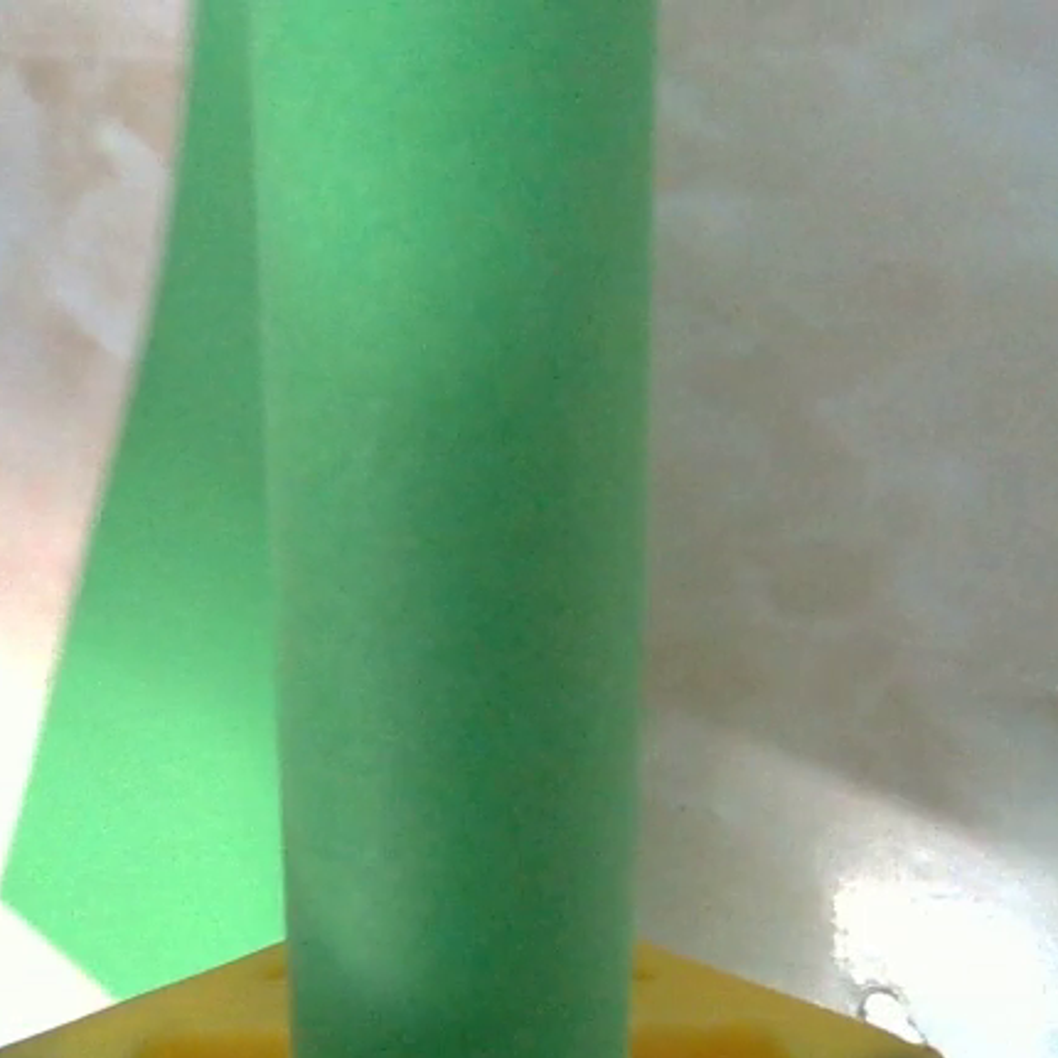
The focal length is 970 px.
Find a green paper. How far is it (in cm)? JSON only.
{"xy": [451, 153], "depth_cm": 4.2}
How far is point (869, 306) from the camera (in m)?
0.10
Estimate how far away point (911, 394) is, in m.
0.10
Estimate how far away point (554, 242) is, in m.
0.04
